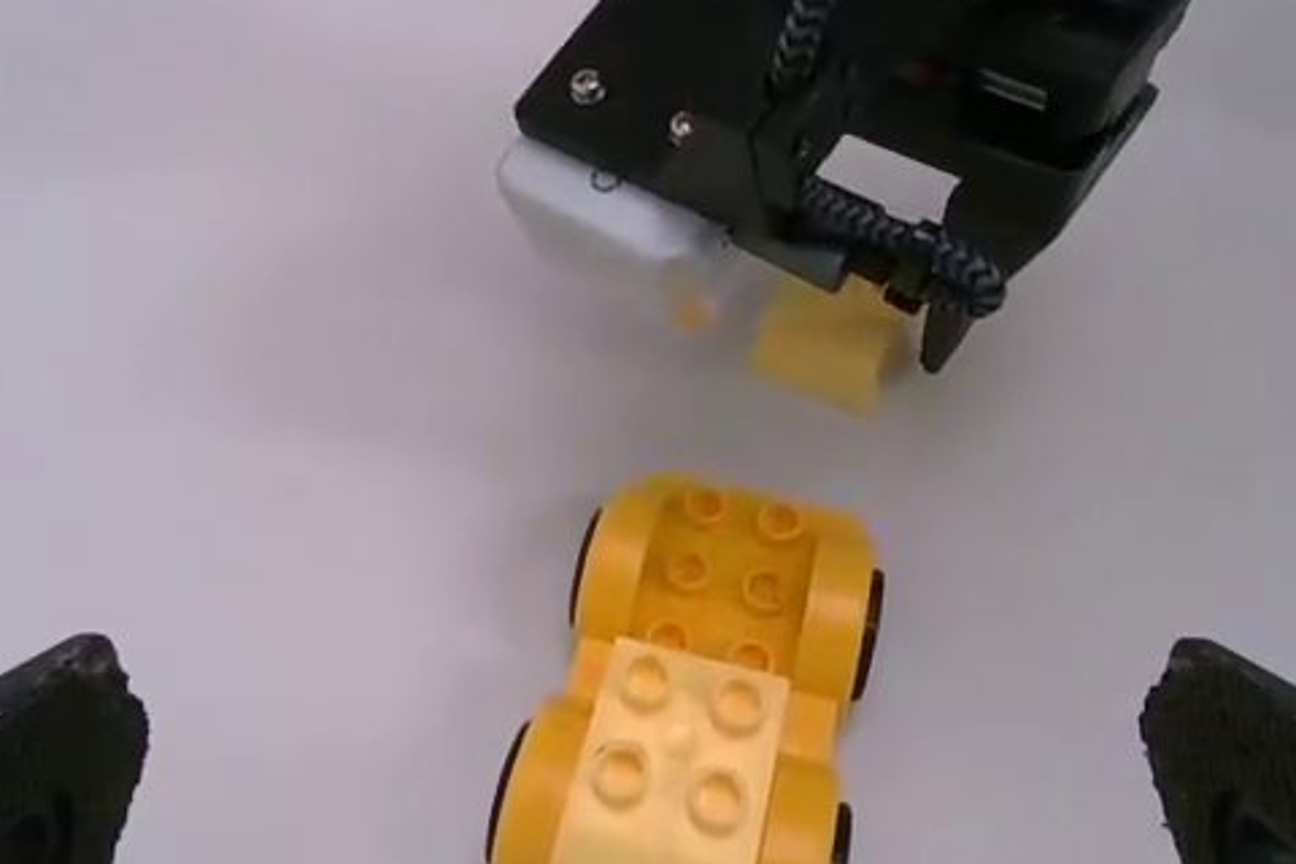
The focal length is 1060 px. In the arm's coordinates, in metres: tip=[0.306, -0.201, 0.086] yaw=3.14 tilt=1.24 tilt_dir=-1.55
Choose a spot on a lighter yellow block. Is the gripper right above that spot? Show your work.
Lighter yellow block: pixel (668, 805)
Where the gripper would land: below the picture
Error right in the picture ≈ -0.001 m
Error up in the picture ≈ 0.021 m
Picture right, in the arm's axes = (cos(yaw), sin(yaw)) = (cos(3.14), sin(3.14)) = (-1.000, 0.002)
Picture up, in the arm's axes = (-sin(yaw), cos(yaw)) = (-0.002, -1.000)
Move = error right × picture right + error up × picture up = -0.001 × (-1.000, 0.002) + 0.021 × (-0.002, -1.000) = (0.001, -0.021) m
New position = tip + move = (0.306, -0.201) + (0.001, -0.021) = (0.307, -0.222) m
Distance to move = √(0.001² + (-0.021)²) = 0.021 m
Lined up (within 0.02 m)? 0.021 ≥ 0.02, so no
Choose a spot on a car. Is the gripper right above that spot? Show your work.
Car: pixel (757, 584)
Where the gripper would land: below the picture
Error right in the picture ≈ 0.018 m
Error up in the picture ≈ 0.070 m
Picture right, in the arm's axes = (cos(yaw), sin(yaw)) = (cos(3.14), sin(3.14)) = (-1.000, 0.002)
Picture up, in the arm's axes = (-sin(yaw), cos(yaw)) = (-0.002, -1.000)
Move = error right × picture right + error up × picture up = 0.018 × (-1.000, 0.002) + 0.070 × (-0.002, -1.000) = (-0.018, -0.070) m
New position = tip + move = (0.306, -0.201) + (-0.018, -0.070) = (0.288, -0.271) m
Distance to move = √((-0.018)² + (-0.070)²) = 0.072 m
Lined up (within 0.02 m)? 0.072 ≥ 0.02, so no
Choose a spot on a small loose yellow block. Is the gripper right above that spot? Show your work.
Small loose yellow block: pixel (824, 346)
Where the gripper would land: below the picture
Error right in the picture ≈ 0.040 m
Error up in the picture ≈ 0.136 m
Picture right, in the arm's axes = (cos(yaw), sin(yaw)) = (cos(3.14), sin(3.14)) = (-1.000, 0.002)
Picture up, in the arm's axes = (-sin(yaw), cos(yaw)) = (-0.002, -1.000)
Move = error right × picture right + error up × picture up = 0.040 × (-1.000, 0.002) + 0.136 × (-0.002, -1.000) = (-0.040, -0.136) m
New position = tip + move = (0.306, -0.201) + (-0.040, -0.136) = (0.266, -0.337) m
Distance to move = √((-0.040)² + (-0.136)²) = 0.142 m
Lined up (within 0.02 m)? 0.142 ≥ 0.02, so no
